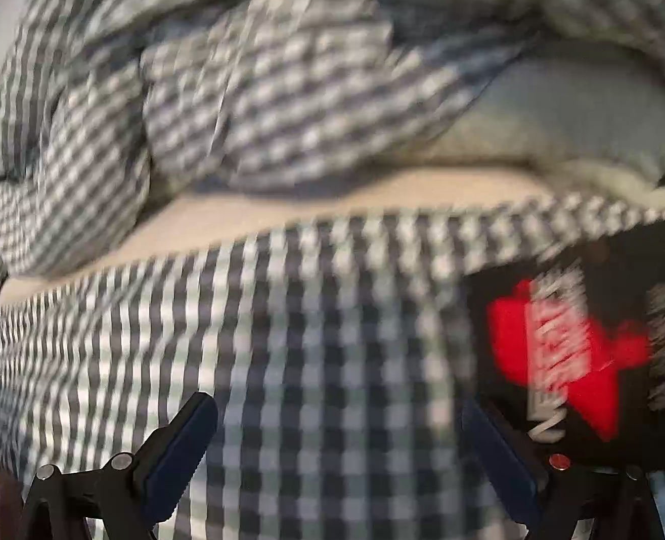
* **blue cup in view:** no
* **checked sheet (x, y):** 326,343
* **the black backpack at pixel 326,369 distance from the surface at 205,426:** black backpack not found
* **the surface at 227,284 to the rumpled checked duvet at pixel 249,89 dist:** 4.5 inches
